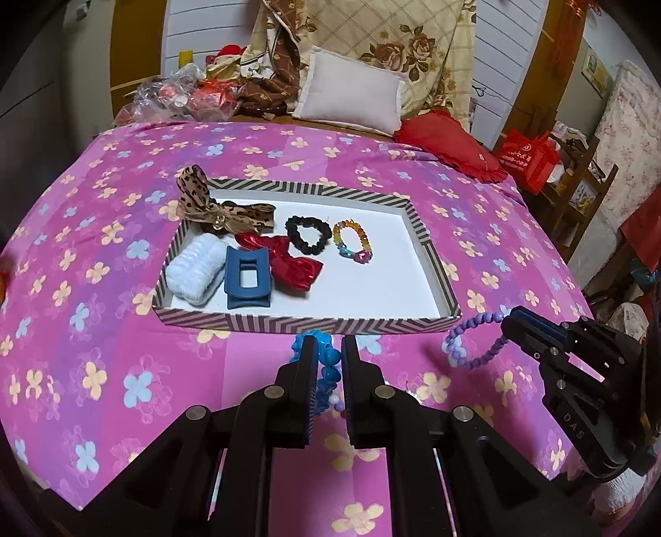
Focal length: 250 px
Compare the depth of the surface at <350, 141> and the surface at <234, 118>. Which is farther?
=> the surface at <234, 118>
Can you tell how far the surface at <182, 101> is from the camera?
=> approximately 62.6 centimetres
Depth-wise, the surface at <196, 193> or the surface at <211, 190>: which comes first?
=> the surface at <196, 193>
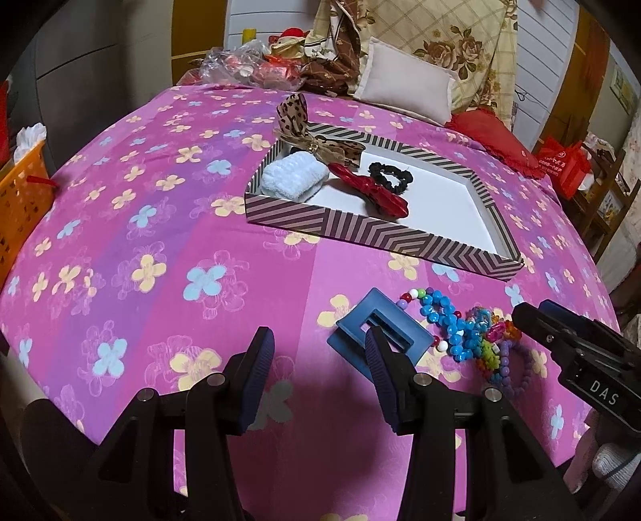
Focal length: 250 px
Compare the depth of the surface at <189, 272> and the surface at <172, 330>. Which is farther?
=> the surface at <189, 272>
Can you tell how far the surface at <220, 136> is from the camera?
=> approximately 36.6 centimetres
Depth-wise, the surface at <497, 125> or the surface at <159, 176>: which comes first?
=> the surface at <159, 176>
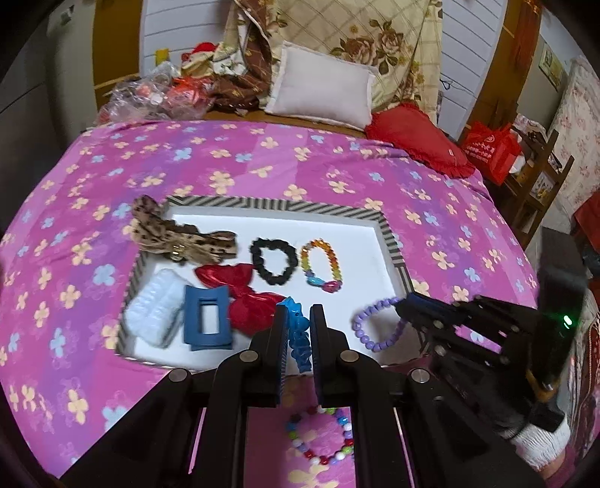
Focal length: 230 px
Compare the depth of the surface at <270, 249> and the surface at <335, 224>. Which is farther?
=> the surface at <335, 224>
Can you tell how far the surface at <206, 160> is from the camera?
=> approximately 42.0 centimetres
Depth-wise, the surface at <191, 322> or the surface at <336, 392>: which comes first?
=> the surface at <336, 392>
